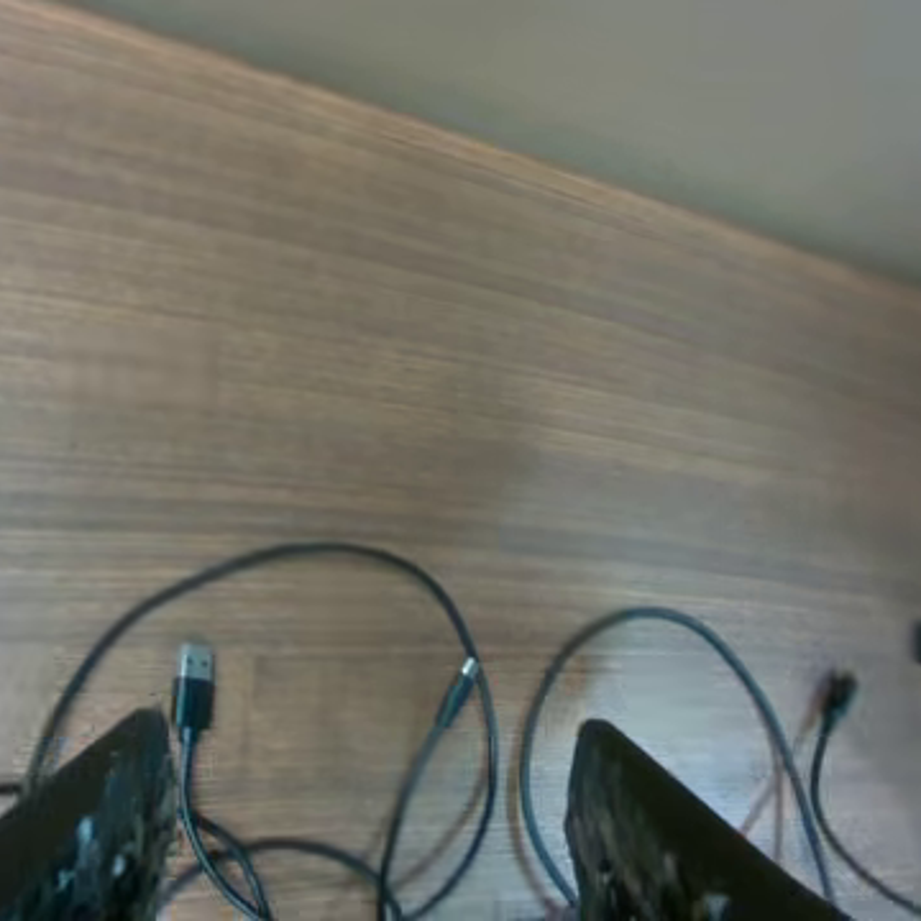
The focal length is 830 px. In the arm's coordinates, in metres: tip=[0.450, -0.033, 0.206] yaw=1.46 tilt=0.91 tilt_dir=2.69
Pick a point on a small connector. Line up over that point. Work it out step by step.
Small connector: at (195, 663)
Spot straight below the gripper: (126, 778)
Error right in the picture ≈ 0.020 m
Error up in the picture ≈ 0.040 m
Picture right, in the arm's axes = (cos(yaw), sin(yaw)) = (cos(1.46), sin(1.46)) = (0.111, 0.994)
Picture up, in the arm's axes = (-sin(yaw), cos(yaw)) = (-0.994, 0.111)
Move = error right · picture right + error up · picture up = 0.020 · (0.111, 0.994) + 0.040 · (-0.994, 0.111) = (-0.038, 0.024) m
Goal = tip + move = (0.450, -0.033) + (-0.038, 0.024) = (0.412, -0.009) m
Length of the move = √((-0.038)² + 0.024²) = 0.045 m
Lined up to begin with (within 0.02 m)? 0.045 ≥ 0.02, so no
